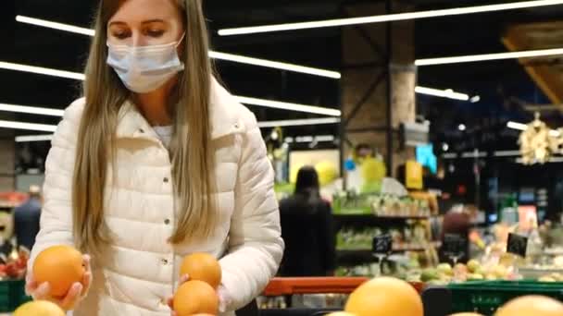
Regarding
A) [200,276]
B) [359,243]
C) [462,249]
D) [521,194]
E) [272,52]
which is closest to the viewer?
[200,276]

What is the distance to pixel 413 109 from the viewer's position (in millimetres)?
13039

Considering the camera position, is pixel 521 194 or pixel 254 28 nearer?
pixel 254 28

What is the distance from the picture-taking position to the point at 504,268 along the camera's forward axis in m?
5.52

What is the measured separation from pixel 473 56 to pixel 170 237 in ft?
32.3

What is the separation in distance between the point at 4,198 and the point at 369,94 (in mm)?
6937

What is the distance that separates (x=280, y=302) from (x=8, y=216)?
9135 mm

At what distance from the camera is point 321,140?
2716 cm

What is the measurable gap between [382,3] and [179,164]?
10912 mm

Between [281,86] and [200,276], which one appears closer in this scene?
[200,276]

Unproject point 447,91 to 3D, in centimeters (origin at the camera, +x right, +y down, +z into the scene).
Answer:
(304, -121, 1647)

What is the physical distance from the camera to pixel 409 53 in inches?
520

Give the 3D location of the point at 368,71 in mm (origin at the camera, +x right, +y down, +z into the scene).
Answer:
(1248, -1248, 12984)

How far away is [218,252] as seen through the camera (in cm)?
187

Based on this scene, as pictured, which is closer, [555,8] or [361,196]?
[361,196]

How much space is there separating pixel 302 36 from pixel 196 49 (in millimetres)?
14329

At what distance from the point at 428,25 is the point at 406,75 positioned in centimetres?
221

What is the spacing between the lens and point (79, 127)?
6.09 feet

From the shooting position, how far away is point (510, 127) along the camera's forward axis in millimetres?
24531

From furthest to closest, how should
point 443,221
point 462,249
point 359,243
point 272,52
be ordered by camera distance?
1. point 272,52
2. point 443,221
3. point 359,243
4. point 462,249

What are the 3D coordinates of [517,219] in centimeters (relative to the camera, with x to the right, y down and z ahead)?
(273, 71, 1042)

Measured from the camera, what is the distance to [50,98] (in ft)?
70.2

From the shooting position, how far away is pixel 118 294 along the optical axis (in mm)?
1828
